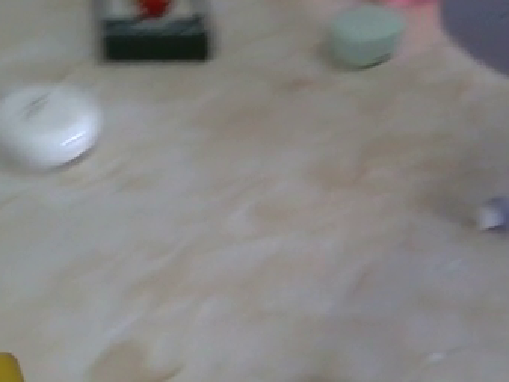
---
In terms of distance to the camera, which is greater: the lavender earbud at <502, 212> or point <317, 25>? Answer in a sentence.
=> I'd go with point <317, 25>.
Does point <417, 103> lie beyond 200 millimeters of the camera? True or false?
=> true
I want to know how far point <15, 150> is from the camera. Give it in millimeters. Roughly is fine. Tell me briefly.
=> Around 283 millimeters.
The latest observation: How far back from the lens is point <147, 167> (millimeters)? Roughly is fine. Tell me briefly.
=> About 303 millimeters.
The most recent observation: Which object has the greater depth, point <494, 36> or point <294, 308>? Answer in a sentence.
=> My answer is point <294, 308>.
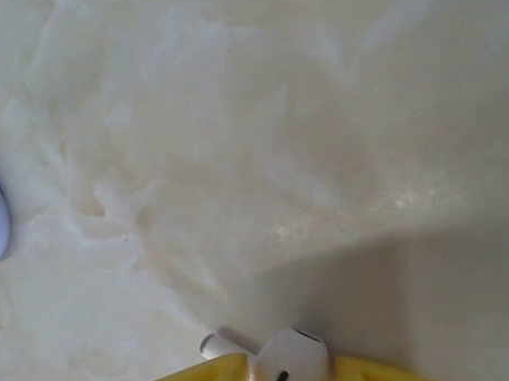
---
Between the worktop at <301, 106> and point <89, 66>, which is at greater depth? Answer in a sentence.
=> The farther one is point <89, 66>.
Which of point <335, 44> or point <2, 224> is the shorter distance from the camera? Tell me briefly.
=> Point <335, 44>.
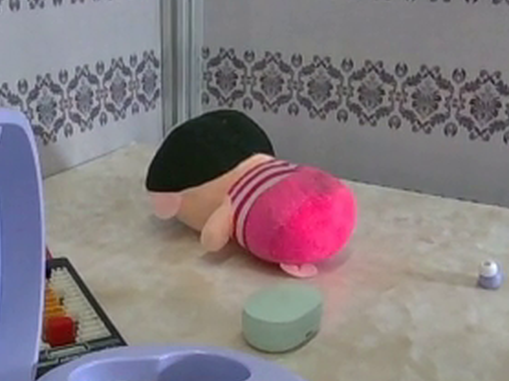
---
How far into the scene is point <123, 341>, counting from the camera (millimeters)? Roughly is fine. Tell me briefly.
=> About 406 millimeters.
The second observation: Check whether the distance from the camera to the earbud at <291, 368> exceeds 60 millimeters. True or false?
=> true
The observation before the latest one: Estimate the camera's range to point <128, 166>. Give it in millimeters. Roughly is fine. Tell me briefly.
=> About 116 millimeters from the camera.
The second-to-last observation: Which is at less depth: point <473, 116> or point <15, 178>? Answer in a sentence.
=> I'd say point <473, 116>.
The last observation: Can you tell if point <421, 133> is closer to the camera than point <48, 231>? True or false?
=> false
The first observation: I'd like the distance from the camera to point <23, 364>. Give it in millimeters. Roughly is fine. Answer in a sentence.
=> I'd say 224 millimeters.
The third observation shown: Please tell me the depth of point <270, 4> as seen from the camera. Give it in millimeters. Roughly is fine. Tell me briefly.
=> Looks like 850 millimeters.
